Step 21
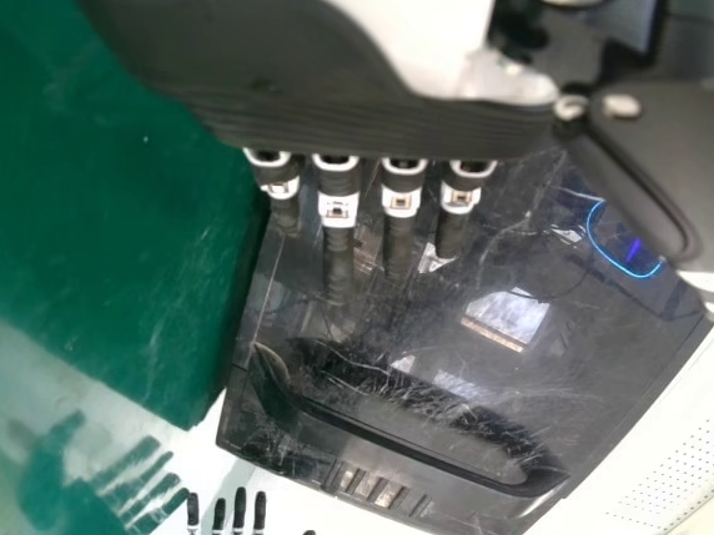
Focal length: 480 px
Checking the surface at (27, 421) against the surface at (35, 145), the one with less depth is the surface at (35, 145).
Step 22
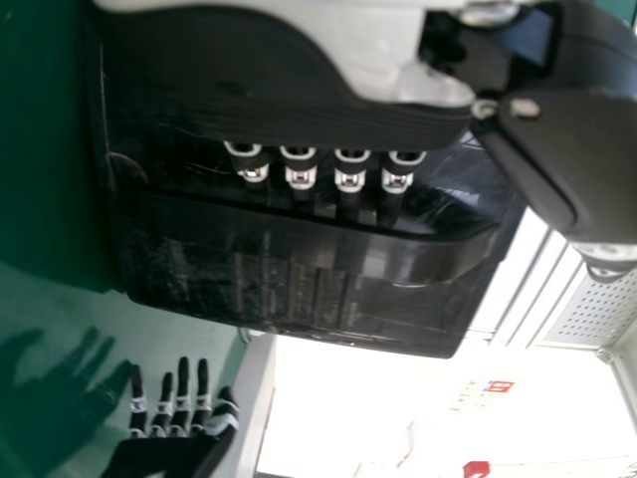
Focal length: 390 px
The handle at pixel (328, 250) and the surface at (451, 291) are 7.5 centimeters apart.
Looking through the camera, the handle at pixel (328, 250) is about 17.5 centimeters away.
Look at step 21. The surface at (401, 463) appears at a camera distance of 25.4 centimeters.
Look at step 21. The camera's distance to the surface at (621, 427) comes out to 23.2 centimeters.
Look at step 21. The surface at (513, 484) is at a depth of 24.7 centimeters.
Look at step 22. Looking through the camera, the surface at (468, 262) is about 17.5 centimeters away.
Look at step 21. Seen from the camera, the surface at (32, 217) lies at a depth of 9.6 centimeters.
